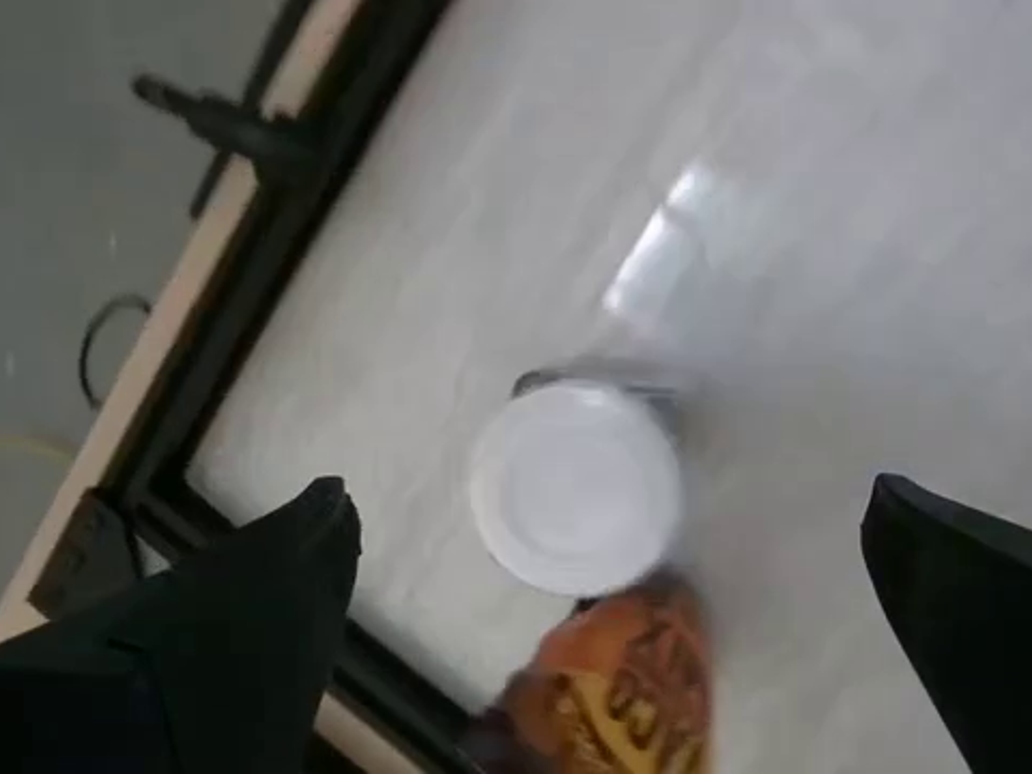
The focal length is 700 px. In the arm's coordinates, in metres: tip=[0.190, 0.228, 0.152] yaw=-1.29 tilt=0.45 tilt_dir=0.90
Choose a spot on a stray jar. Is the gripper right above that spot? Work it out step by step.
Stray jar: pixel (575, 484)
Spot straight below the gripper: (644, 489)
Offset right in the image ~ -0.014 m
Offset up in the image ~ 0.001 m
Image right, in the arm's axes = (cos(yaw), sin(yaw)) = (cos(-1.29), sin(-1.29)) = (0.277, -0.961)
Image up, in the arm's axes = (-sin(yaw), cos(yaw)) = (0.961, 0.277)
Move = offset right * image right + offset up * image up = -0.014 * (0.277, -0.961) + 0.001 * (0.961, 0.277) = (-0.003, 0.014) m
New position = tip + move = (0.190, 0.228) + (-0.003, 0.014) = (0.187, 0.242) m
Distance to move = sqrt((-0.003)**2 + 0.014**2) = 0.014 m
Lined up (within 0.02 m)? 0.014 < 0.02, so yes
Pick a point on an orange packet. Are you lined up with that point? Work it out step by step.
Orange packet: pixel (603, 689)
Spot straight below the gripper: (644, 489)
Offset right in the image ~ -0.016 m
Offset up in the image ~ -0.055 m
Image right, in the arm's axes = (cos(yaw), sin(yaw)) = (cos(-1.29), sin(-1.29)) = (0.277, -0.961)
Image up, in the arm's axes = (-sin(yaw), cos(yaw)) = (0.961, 0.277)
Move = offset right * image right + offset up * image up = -0.016 * (0.277, -0.961) + (-0.055) * (0.961, 0.277) = (-0.057, 0.000) m
New position = tip + move = (0.190, 0.228) + (-0.057, 0.000) = (0.133, 0.228) m
Distance to move = sqrt((-0.057)**2 + 0.000**2) = 0.057 m
Lined up (within 0.02 m)? 0.057 >= 0.02, so no
